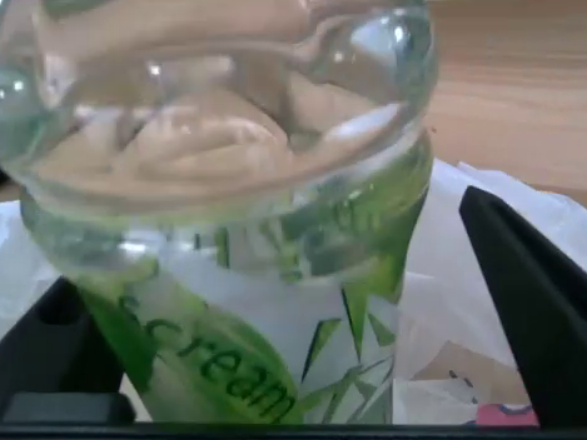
the bag at <586, 239> distance from the point at <433, 391>: 98 mm
the point at <547, 81> distance from the point at <3, 378>: 393 mm
the point at <513, 119> distance from the point at <582, 245>: 220 mm
the point at <502, 65> distance from the point at <500, 160>: 84 mm
